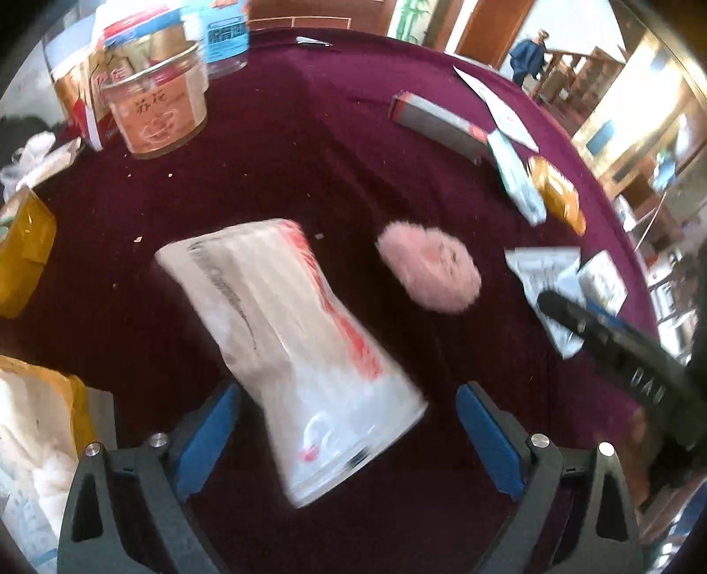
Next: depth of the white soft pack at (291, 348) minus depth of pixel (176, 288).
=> -1.2 inches
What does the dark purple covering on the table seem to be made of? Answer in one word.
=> Velvet
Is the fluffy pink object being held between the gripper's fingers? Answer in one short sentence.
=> No, it is lying on the table beyond the gripper's fingers.
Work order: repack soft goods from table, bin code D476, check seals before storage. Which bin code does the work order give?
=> Bin code D476
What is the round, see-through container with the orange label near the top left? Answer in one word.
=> Jar
